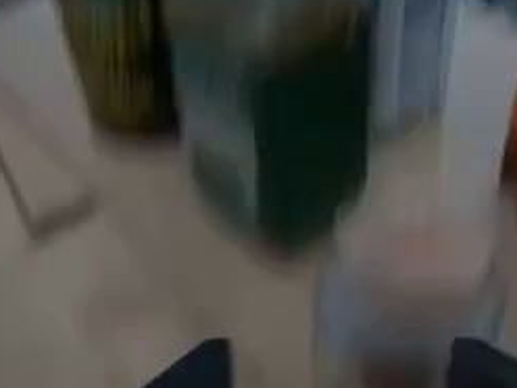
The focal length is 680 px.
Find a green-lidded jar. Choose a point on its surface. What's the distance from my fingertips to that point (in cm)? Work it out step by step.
Where the fingertips would meet: at (342, 366), depth: about 10.9 cm
Green-lidded jar: at (267, 21), depth: about 15.3 cm
Forward = object depth - fingertip depth = 15.3 - 10.9 = 4.4 cm
Right of the fingertips: about -1.2 cm
Down from the fingertips: about -7.0 cm
Total distance = sqrt(forward^2 + right^2 + down^2) = sqrt(4.4^2 + (-1.2)^2 + (-7.0)^2) = 8.4 cm
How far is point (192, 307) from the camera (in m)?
0.391
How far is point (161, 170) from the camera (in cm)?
24.2
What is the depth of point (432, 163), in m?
0.236
